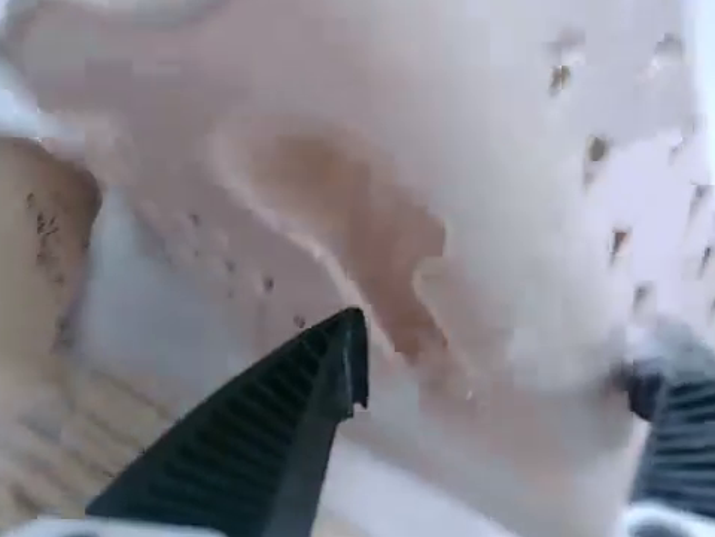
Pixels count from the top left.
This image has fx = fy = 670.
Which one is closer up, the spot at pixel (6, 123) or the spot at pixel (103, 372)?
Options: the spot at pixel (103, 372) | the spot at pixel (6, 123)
the spot at pixel (103, 372)
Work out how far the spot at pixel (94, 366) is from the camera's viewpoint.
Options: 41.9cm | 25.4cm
25.4cm
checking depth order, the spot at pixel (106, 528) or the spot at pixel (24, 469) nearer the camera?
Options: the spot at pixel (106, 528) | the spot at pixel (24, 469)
the spot at pixel (106, 528)
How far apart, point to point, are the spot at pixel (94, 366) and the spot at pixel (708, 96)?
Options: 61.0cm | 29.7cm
29.7cm
